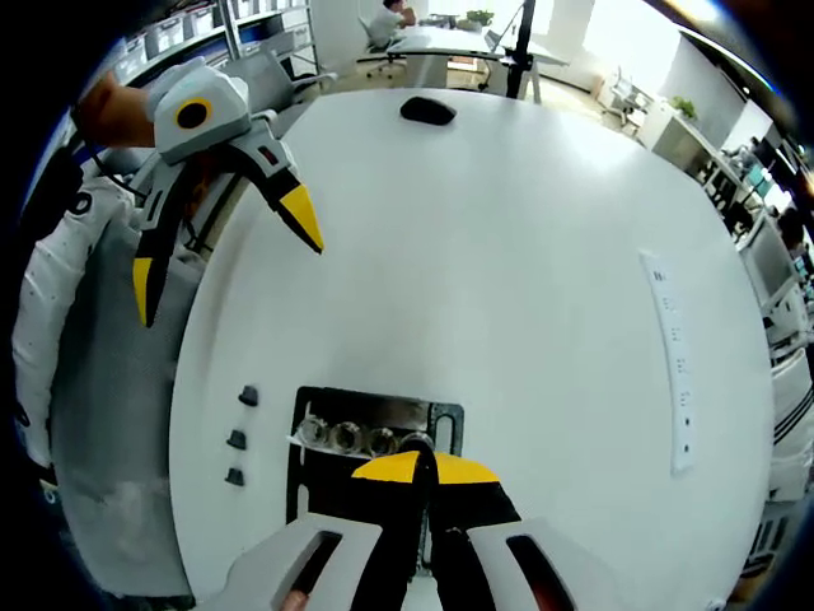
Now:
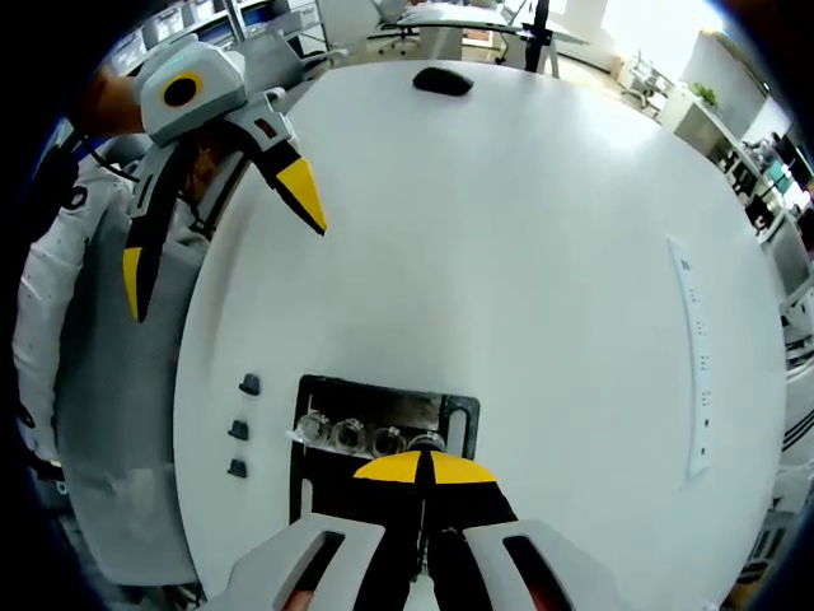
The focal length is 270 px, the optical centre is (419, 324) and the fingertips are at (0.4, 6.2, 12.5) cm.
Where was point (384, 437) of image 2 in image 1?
[378, 437]
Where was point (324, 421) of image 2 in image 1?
[323, 425]
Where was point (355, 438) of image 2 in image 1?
[352, 439]
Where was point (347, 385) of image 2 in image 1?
[341, 393]
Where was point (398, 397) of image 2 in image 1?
[388, 402]
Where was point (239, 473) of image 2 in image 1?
[236, 481]
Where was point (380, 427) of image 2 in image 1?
[374, 428]
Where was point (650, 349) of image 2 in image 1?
[630, 354]
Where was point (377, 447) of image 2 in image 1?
[372, 447]
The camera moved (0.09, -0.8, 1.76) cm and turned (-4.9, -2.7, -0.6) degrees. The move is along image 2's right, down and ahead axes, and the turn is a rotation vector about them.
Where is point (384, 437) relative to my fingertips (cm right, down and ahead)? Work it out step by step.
Same point in image 1: (378, 437)
Lens distortion: small
With the camera's turn undone = (378, 437) rotated by (4.9, 2.7, 0.6) degrees = (391, 410)
Parallax in y = 410 - 437 = -27 px
Pixels from centre = 410 - 324 = 86 px
Depth = (focal length * move down - pixels from centre * move ahead) / parallax = (270 * (-0.8) - 86 * 1.76) / (-27) = (-216 - 151.36) / (-27) = -367.36 / (-27) = 13.6 cm
Right of the camera ≈ -1.9 cm
Down from the camera ≈ 6.1 cm
From the fingertips = (right, down, depth) - fingertips = (-1.9, 6.1, 13.6) - (0.4, 6.2, 12.5) = (-2.3, -0.1, 1.1) cm
Between the fingers? maybe
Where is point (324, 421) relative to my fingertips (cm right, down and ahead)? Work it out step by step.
Same point in image 1: (323, 425)
Lens distortion: small
With the camera's turn undone = (323, 425) rotated by (4.9, 2.7, 0.6) degrees = (339, 397)
Parallax in y = 397 - 421 = -24 px
Pixels from centre = 397 - 324 = 73 px
Depth = (focal length * move down - pixels from centre * move ahead) / parallax = (270 * (-0.8) - 73 * 1.76) / (-24) = (-216 - 128.48) / (-24) = -344.48 / (-24) = 14.4 cm
Right of the camera ≈ -5.5 cm
Down from the camera ≈ 5.7 cm
From the fingertips = (right, down, depth) - fingertips = (-5.5, 5.7, 14.4) - (0.4, 6.2, 12.5) = (-5.9, -0.5, 1.9) cm
Between the fingers? no
